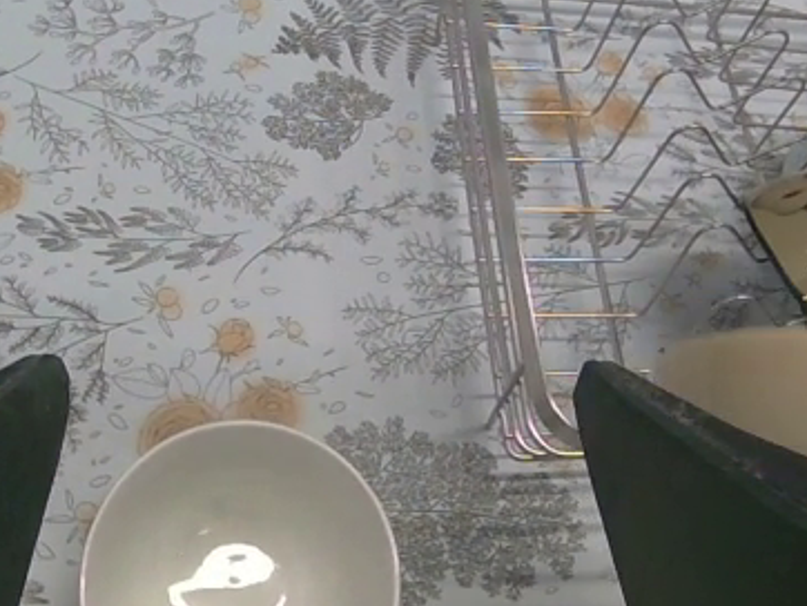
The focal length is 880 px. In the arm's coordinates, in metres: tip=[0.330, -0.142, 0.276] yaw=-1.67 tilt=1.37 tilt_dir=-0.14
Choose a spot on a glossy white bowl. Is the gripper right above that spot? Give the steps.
Glossy white bowl: pixel (239, 589)
Spot straight below the gripper: (210, 595)
Gap right in the picture ≈ 0.013 m
Gap up in the picture ≈ 0.002 m
Picture right, in the arm's axes = (cos(yaw), sin(yaw)) = (cos(-1.67), sin(-1.67)) = (-0.099, -0.995)
Picture up, in the arm's axes = (-sin(yaw), cos(yaw)) = (0.995, -0.099)
Move = gap right × picture right + gap up × picture up = 0.013 × (-0.099, -0.995) + 0.002 × (0.995, -0.099) = (0.001, -0.013) m
Target = tip + move = (0.330, -0.142) + (0.001, -0.013) = (0.331, -0.155) m
Distance to move = √(0.001² + (-0.013)²) = 0.013 m
Lined up (within 0.02 m)? 0.013 < 0.02, so yes
